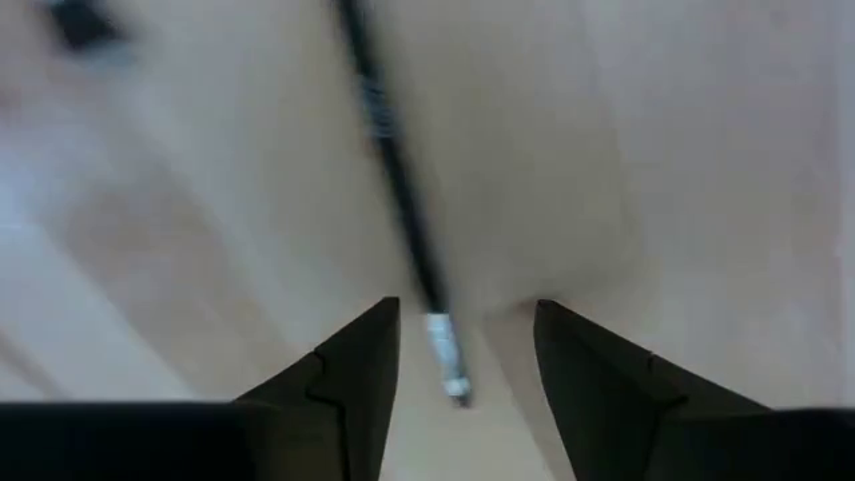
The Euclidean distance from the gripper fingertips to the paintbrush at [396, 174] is 4cm.
